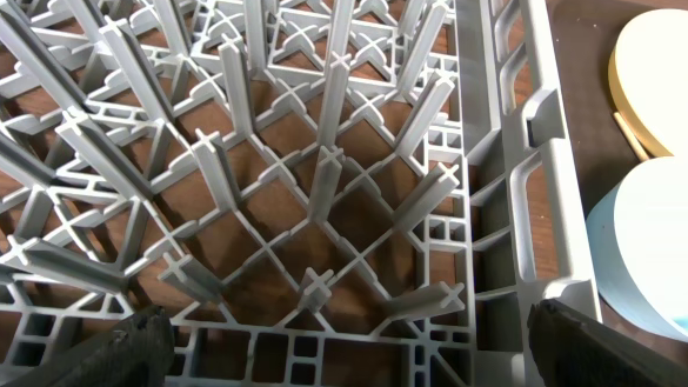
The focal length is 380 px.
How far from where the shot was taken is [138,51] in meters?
0.194

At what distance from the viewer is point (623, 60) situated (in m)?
0.320

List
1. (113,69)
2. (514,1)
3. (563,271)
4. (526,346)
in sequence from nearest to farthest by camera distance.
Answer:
(563,271)
(526,346)
(514,1)
(113,69)

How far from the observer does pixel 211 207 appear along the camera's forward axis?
0.805ft

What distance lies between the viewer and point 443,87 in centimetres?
19.4

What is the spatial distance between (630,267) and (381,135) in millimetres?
176

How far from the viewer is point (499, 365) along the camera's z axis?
0.197 m

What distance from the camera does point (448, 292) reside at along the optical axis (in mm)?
156

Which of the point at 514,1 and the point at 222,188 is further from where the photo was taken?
the point at 514,1

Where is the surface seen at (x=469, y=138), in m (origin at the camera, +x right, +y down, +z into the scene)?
(0.088, -0.039, 0.266)

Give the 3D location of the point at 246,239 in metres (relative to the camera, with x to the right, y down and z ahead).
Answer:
(-0.061, 0.029, 0.240)

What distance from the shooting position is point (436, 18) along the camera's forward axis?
21.8cm

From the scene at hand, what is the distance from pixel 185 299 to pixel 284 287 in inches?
2.26

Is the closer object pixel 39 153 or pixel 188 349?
pixel 188 349

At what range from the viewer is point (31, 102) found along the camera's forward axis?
0.257m

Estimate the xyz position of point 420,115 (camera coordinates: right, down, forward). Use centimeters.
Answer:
(4.5, -4.5, 22.2)

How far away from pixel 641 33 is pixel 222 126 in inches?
14.47

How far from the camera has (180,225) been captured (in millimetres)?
239

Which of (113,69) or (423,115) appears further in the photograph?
(113,69)

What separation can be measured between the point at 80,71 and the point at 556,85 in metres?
0.307

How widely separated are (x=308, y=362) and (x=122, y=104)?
208mm

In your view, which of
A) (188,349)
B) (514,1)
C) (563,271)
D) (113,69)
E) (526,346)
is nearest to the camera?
(563,271)

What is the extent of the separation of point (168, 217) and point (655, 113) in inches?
15.18
